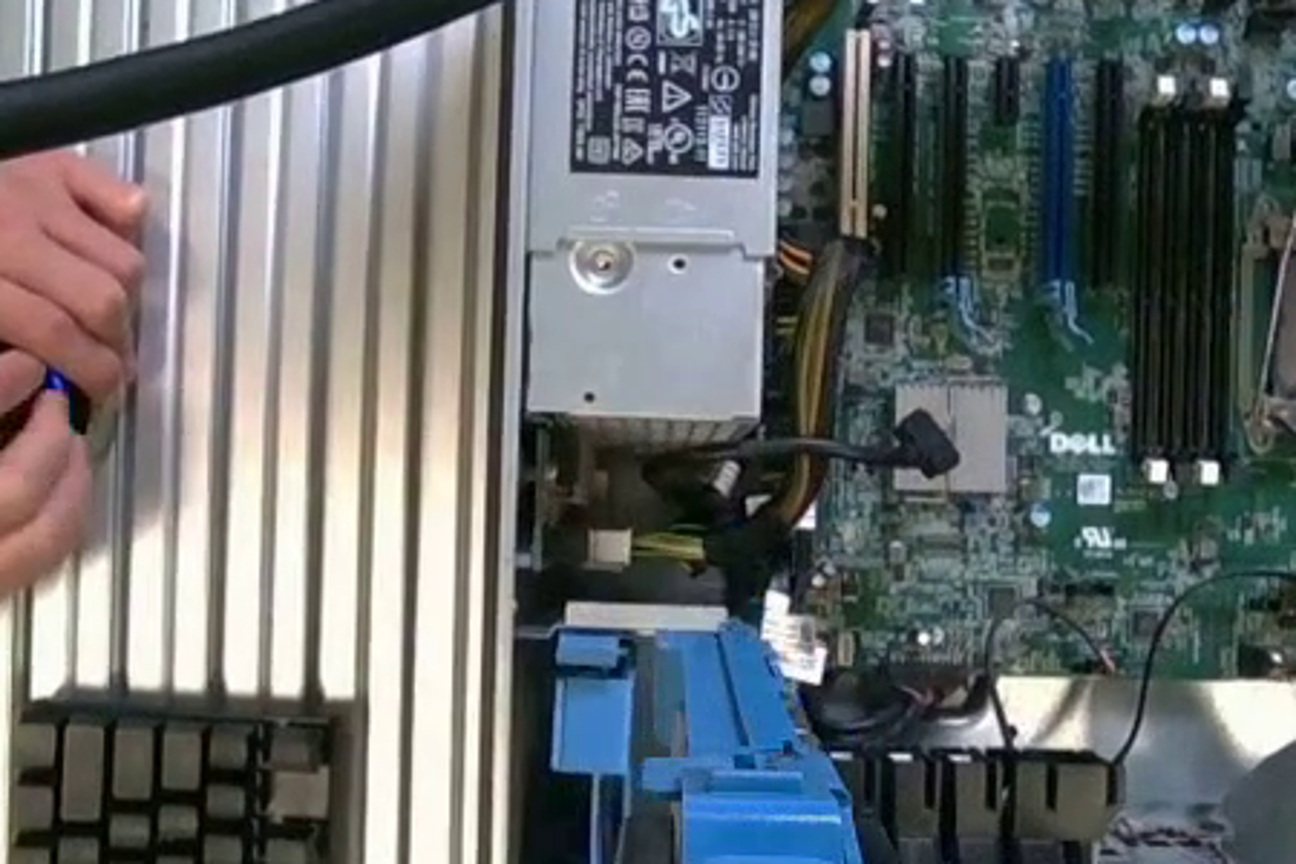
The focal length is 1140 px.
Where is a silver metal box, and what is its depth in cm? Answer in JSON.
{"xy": [646, 67], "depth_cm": 30.0}
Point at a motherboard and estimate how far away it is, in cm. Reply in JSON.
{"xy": [1216, 312], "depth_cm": 45.0}
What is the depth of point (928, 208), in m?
0.45
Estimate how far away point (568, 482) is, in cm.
34.4
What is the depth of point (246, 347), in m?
0.47
